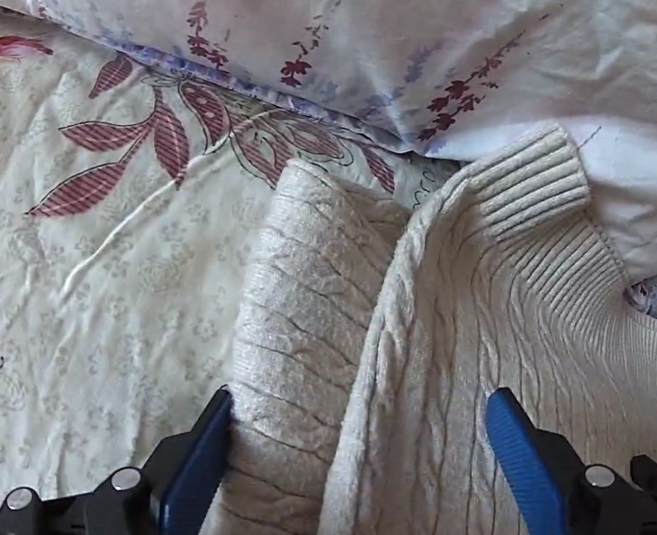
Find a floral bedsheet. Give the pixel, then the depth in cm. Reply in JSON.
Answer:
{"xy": [37, 233], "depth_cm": 10.2}

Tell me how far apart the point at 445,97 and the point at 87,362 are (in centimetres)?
14.8

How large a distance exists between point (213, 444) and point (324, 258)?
0.205 feet

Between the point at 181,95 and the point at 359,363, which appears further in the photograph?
the point at 181,95

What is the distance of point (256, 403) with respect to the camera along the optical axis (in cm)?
10.3

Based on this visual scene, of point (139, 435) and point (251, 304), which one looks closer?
point (139, 435)

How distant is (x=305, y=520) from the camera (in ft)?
0.31

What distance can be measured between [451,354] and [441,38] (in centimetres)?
10.9

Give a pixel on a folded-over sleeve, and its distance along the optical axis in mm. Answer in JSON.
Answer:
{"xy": [302, 286], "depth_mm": 120}

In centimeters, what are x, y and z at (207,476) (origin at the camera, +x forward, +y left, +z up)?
(8.4, 2.9, -4.8)

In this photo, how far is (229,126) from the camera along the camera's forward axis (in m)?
0.15

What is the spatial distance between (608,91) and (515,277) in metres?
0.10

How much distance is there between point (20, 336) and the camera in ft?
0.29

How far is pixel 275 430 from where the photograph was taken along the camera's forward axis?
10.0cm

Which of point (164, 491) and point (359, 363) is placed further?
point (359, 363)

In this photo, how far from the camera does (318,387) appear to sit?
0.11 m

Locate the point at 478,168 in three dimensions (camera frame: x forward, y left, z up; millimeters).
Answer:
(151, -59, 40)

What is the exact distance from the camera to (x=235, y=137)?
14.9cm

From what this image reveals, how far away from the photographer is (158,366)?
0.11m
